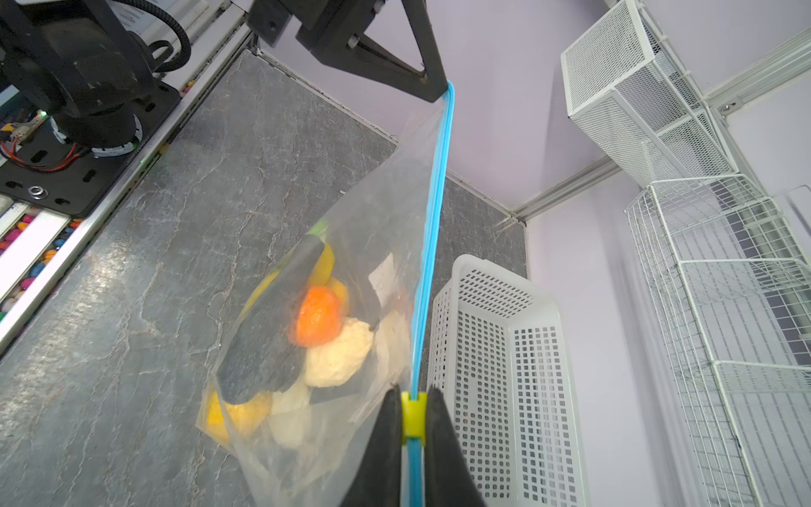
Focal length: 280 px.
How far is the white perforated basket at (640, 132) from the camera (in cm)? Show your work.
True size ≈ 25.7 cm
Opposite edges: (584, 33), (684, 177)
Size in the image = √((684 - 584)² + (177 - 33)²) = 175 px
Distance from the camera = focal length · true size / size in the image = 280 · 25.7 / 175 = 41.1 cm
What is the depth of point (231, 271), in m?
0.355
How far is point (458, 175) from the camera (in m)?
0.734
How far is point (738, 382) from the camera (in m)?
0.370
